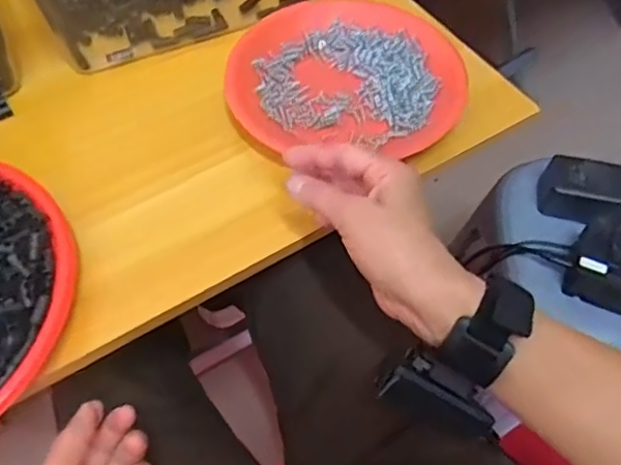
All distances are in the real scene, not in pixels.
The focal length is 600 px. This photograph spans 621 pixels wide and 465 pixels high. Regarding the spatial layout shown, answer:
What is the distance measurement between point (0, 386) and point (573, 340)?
1.086ft

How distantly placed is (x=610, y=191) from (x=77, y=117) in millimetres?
557

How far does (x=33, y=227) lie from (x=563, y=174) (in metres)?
0.544

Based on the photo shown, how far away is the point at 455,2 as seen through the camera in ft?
3.885

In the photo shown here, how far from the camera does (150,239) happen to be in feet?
1.540

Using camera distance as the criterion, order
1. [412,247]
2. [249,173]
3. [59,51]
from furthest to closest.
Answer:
[59,51] > [249,173] > [412,247]

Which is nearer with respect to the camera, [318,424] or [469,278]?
[469,278]

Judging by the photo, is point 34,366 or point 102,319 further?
point 102,319

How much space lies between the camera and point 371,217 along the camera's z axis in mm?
347

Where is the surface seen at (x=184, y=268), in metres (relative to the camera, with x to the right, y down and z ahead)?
(-0.095, 0.027, 0.454)

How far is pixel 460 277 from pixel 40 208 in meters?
0.288

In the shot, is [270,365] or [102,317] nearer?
[102,317]

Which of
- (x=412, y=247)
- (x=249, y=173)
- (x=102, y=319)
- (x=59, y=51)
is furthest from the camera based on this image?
(x=59, y=51)

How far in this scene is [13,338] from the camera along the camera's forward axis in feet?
1.222

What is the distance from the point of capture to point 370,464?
16.98 inches

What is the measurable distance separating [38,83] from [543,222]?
0.543 metres

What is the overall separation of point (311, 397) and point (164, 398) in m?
0.124

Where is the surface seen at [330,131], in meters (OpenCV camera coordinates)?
(0.016, -0.082, 0.490)

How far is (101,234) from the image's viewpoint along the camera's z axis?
1.542 feet

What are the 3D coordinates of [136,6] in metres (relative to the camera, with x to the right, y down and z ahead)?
(-0.168, -0.218, 0.575)

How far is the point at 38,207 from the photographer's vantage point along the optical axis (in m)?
0.421

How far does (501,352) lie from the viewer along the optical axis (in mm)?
332

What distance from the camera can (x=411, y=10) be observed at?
1.824 feet
